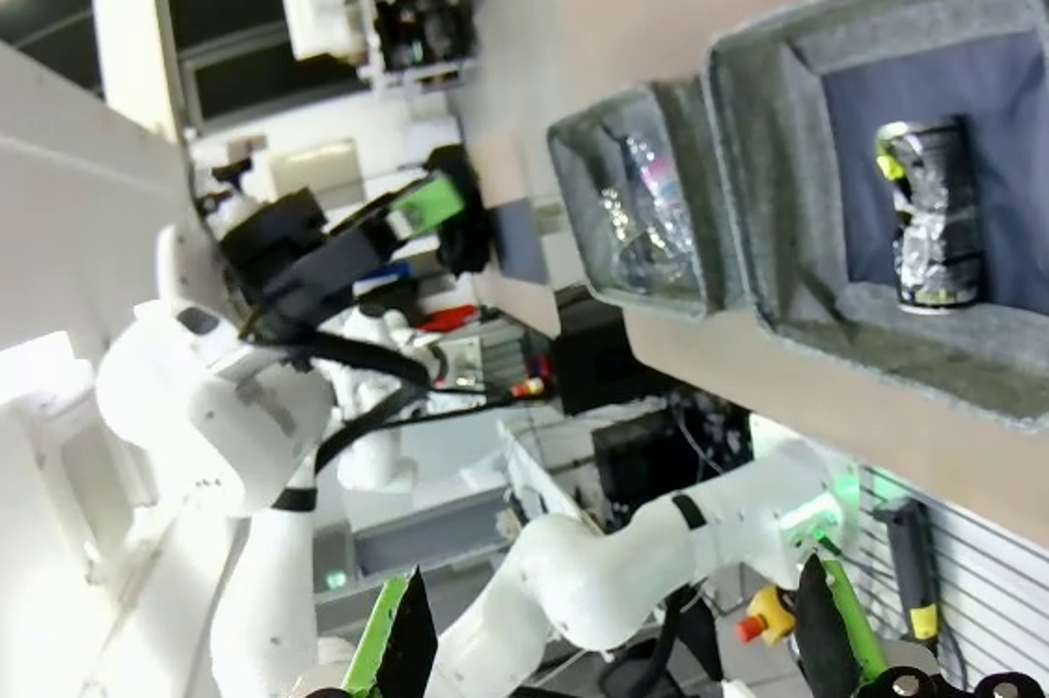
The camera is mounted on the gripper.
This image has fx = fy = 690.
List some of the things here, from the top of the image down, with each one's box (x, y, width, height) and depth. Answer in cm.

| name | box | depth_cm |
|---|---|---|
| small gray fabric bin | [548, 76, 194, 244] | 57.3 |
| crushed black can | [876, 117, 108, 198] | 33.2 |
| black yellow handheld tool | [874, 499, 67, 154] | 66.5 |

